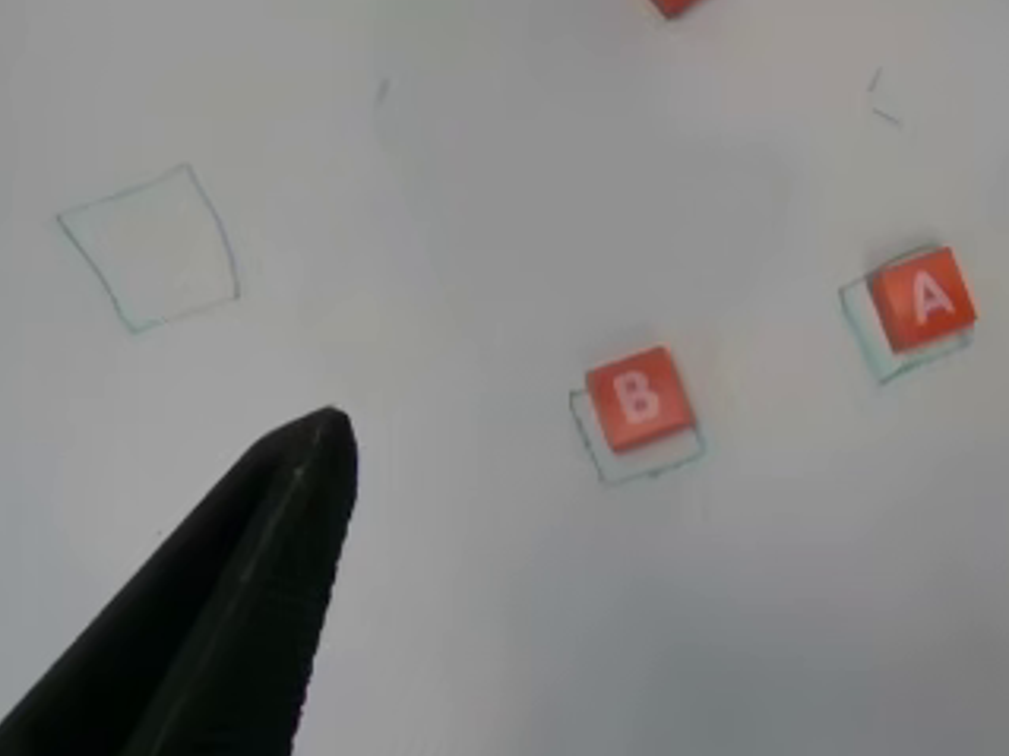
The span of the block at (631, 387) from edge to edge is 3.2 centimeters.
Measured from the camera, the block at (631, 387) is 36.1 centimeters away.
